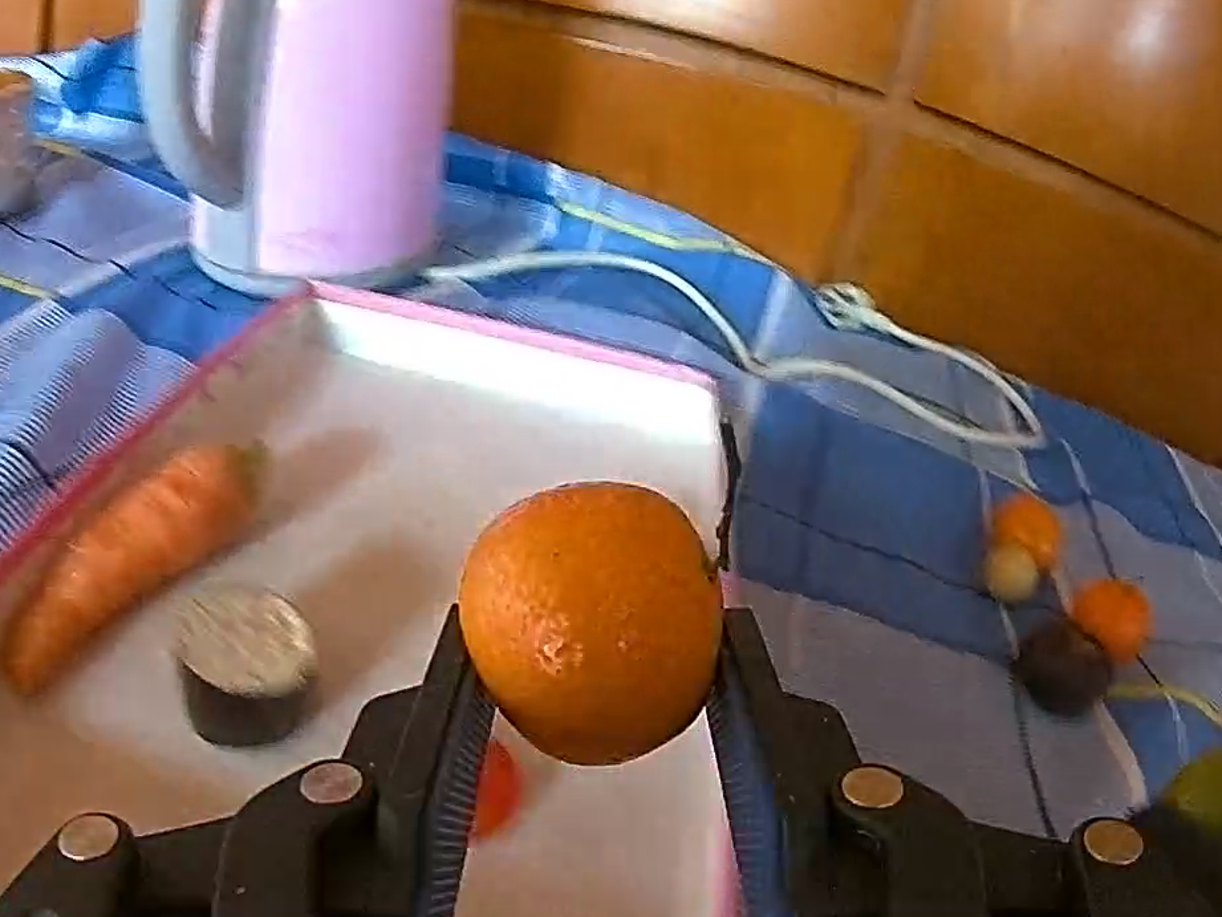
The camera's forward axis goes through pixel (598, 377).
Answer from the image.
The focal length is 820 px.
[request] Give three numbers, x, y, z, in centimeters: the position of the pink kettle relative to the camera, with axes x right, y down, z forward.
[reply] (-14.3, -15.3, 34.0)
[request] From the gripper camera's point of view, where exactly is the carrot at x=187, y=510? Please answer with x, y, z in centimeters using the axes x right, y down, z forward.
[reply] (-11.5, 2.7, 20.8)
